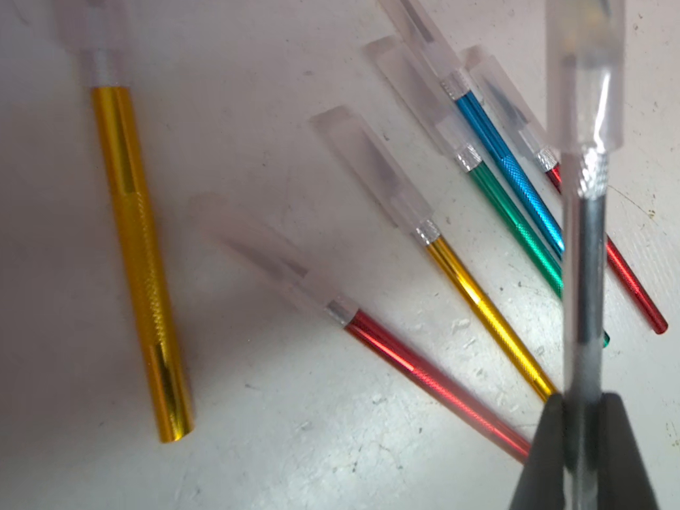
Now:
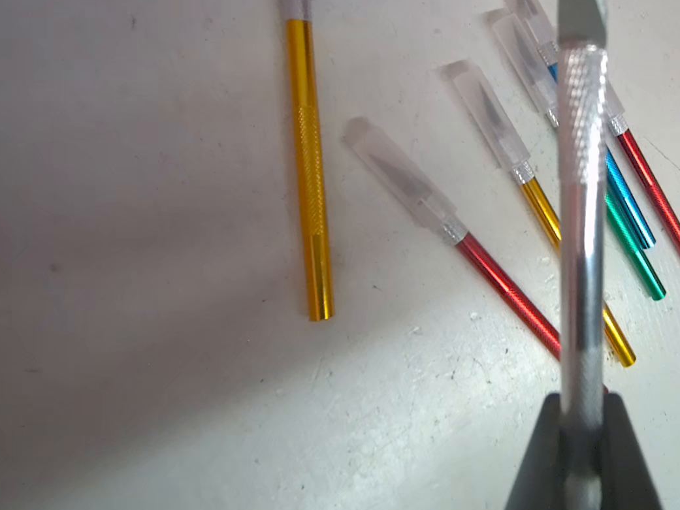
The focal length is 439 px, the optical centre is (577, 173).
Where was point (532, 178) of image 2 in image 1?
[437, 236]
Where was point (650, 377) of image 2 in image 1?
hidden
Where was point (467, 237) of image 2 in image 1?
[358, 315]
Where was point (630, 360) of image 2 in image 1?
hidden
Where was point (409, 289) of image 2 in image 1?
[292, 381]
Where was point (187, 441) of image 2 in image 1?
out of view
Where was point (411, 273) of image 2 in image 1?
[294, 363]
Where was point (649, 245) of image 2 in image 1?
hidden
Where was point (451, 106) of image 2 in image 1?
[332, 161]
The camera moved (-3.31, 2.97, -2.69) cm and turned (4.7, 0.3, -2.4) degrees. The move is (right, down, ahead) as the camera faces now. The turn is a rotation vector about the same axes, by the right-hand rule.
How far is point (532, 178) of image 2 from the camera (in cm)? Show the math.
Match in image 1: (437, 236)
Lens distortion: small
Without the rotation = (437, 236) rotated by (-4.7, -0.3, 2.4) degrees = (429, 267)
Shift in x = 429 - 532 = -103 px
Pixels from centre = 429 - 577 = -148 px
Depth = (focal length * move right - pixels from centre * move ahead) / shift = (439 * (-3.31) - (-148) * (-2.69)) / (-103) = (-1453.09 - 398.12) / (-103) = -1851.21 / (-103) = 18.0 cm
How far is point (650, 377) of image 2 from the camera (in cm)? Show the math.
Match in image 1: hidden, so can't triangulate
Depth by eye ≈ 21.1 cm
